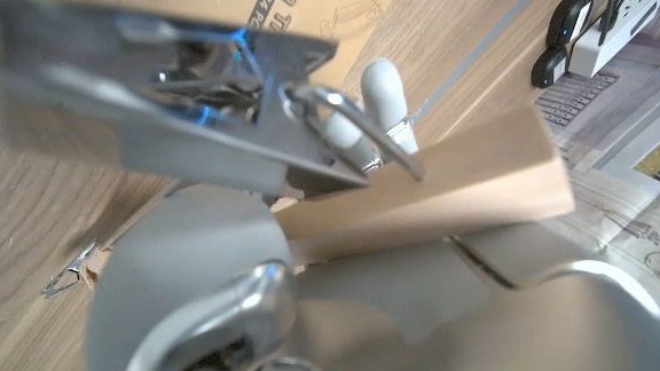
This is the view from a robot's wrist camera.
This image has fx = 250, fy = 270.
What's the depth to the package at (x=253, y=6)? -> 6.1 inches.
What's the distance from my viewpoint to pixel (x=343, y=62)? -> 8.1 inches.
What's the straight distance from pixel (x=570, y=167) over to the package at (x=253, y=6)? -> 22.9 inches.
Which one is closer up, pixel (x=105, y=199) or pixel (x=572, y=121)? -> Pixel (x=105, y=199).
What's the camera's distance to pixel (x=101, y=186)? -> 9.1 inches.
